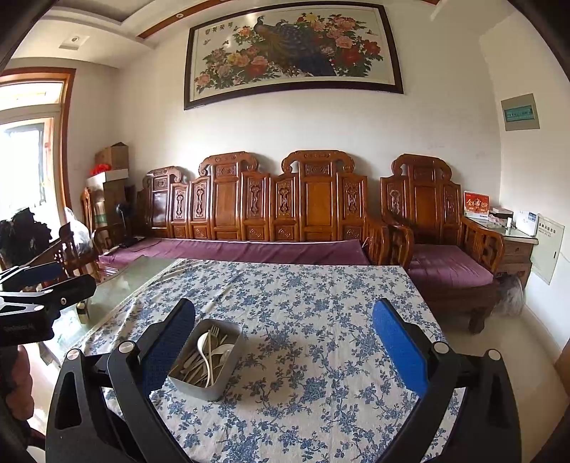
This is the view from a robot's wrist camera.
Input: Does the point at (360, 249) sit beyond the 0.7m mark from the camera? (Y/N)
Output: Y
Input: Say the depth of the point at (350, 321).
Output: 0.57m
Input: camera to the point at (247, 143) distance pls
Output: 1.58m
